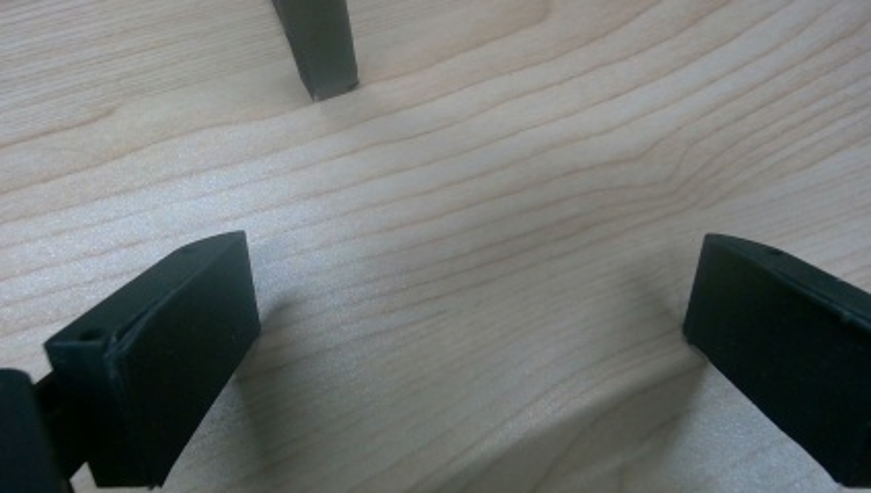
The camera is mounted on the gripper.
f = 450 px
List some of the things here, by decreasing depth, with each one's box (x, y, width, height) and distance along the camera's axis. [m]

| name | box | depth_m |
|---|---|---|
| dark gray rectangular bar | [273, 0, 86, 101] | 0.118 |
| dark gray rectangular bar | [684, 234, 187, 253] | 0.076 |

